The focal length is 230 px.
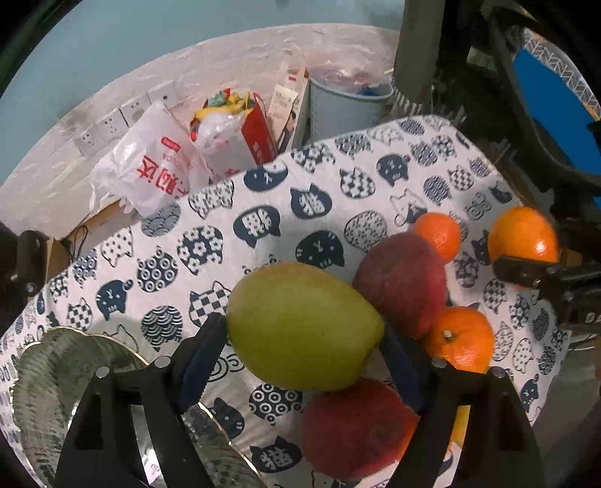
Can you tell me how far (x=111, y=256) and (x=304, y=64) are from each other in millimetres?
612

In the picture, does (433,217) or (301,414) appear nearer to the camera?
(301,414)

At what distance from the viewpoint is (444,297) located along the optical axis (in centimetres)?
12.1

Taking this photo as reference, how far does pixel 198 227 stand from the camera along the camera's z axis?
0.18m

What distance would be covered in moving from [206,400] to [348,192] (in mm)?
215

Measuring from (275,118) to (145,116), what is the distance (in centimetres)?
37.2

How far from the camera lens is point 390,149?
220 mm

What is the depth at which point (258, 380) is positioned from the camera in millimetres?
153

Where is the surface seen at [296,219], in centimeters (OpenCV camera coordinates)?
(-0.2, -2.8, 19.2)

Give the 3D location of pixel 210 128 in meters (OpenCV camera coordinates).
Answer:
(-0.186, -0.262, 0.406)

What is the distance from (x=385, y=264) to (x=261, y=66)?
661 millimetres

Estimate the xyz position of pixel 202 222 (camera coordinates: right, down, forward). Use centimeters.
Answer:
(-8.1, -2.6, 18.1)

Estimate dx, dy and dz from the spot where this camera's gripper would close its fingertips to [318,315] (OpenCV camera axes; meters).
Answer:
(0.008, -0.011, -0.043)

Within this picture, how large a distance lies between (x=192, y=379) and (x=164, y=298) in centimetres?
12.2

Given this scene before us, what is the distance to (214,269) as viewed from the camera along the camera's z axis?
0.573 ft

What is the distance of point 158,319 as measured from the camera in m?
0.16

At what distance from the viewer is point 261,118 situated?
475 millimetres

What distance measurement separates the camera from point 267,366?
8.6 centimetres

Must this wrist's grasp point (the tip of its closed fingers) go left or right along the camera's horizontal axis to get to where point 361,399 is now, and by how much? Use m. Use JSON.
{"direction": "right", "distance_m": 0.036}

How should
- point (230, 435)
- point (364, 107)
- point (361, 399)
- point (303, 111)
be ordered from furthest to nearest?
1. point (303, 111)
2. point (364, 107)
3. point (230, 435)
4. point (361, 399)

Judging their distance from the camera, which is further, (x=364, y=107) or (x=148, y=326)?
(x=364, y=107)

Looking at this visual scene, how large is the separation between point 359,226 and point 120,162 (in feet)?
1.83

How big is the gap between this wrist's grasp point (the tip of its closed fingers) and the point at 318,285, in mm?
42

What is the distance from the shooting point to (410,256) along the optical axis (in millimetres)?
124

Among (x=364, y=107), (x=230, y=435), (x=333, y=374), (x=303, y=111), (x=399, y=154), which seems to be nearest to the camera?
(x=333, y=374)

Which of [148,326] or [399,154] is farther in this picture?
[399,154]

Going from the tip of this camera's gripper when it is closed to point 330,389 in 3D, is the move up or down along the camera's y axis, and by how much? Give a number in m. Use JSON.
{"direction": "down", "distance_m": 0.028}
